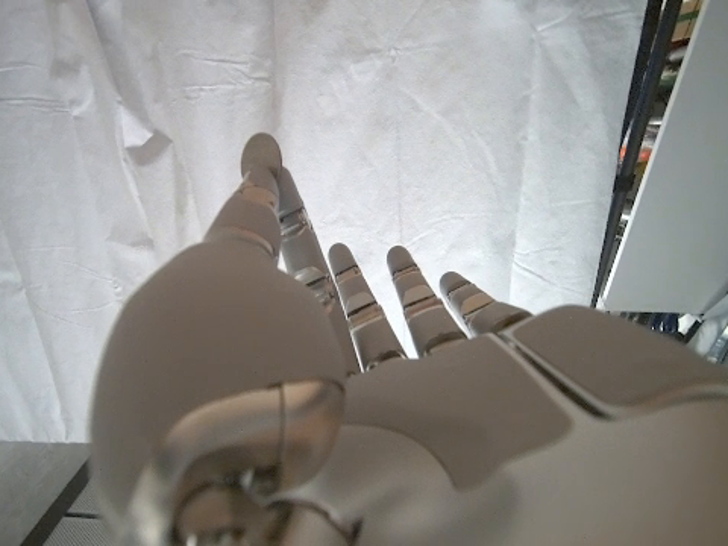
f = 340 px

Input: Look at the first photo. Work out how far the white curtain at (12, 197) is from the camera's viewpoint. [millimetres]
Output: 532
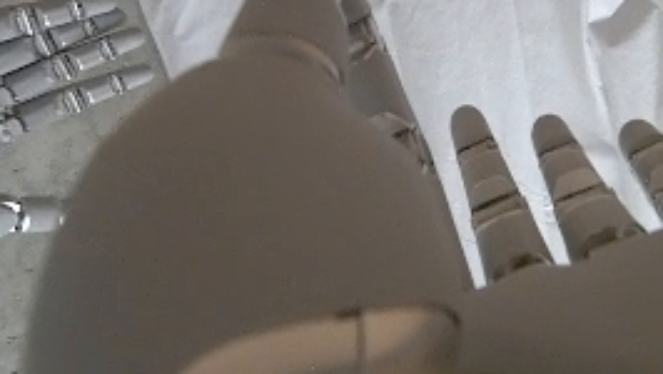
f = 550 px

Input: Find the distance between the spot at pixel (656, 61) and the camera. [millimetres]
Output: 616
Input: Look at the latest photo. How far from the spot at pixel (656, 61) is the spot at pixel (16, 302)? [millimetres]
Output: 980
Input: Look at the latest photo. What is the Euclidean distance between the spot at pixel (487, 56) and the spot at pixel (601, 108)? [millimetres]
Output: 170
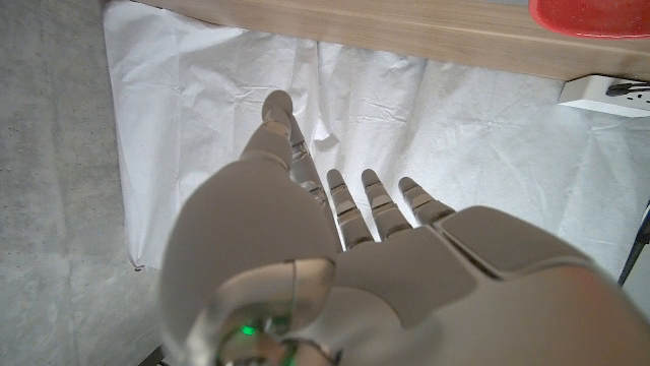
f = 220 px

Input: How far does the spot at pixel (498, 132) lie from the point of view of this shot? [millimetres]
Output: 585
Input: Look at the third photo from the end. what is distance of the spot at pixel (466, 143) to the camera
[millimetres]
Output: 607
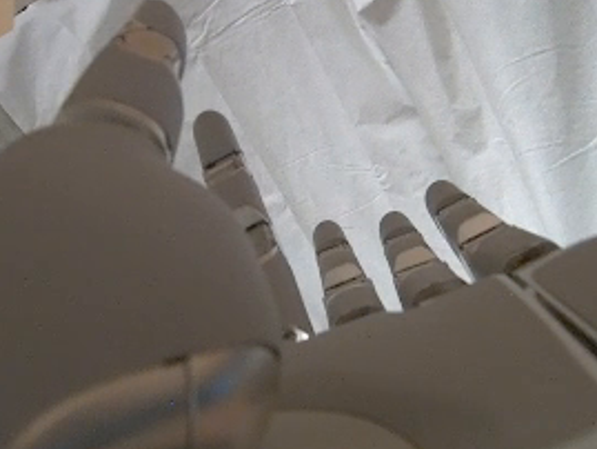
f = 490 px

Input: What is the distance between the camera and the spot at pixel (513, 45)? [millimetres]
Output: 659
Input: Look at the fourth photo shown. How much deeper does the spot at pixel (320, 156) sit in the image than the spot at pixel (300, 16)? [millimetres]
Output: 112
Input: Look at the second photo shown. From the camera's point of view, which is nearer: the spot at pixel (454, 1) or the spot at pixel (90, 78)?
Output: spot at pixel (90, 78)
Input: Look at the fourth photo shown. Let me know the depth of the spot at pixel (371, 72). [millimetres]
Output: 727
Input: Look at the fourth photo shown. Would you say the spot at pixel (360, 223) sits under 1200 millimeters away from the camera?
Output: Yep.
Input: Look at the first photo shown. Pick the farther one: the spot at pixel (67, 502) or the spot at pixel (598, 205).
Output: spot at pixel (67, 502)
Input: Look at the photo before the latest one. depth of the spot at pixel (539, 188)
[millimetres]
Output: 570
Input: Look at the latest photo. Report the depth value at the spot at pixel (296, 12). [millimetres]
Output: 728
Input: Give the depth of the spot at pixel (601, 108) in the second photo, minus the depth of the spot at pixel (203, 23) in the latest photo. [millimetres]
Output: -151
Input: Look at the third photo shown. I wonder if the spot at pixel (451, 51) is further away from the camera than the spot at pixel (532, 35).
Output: Yep.
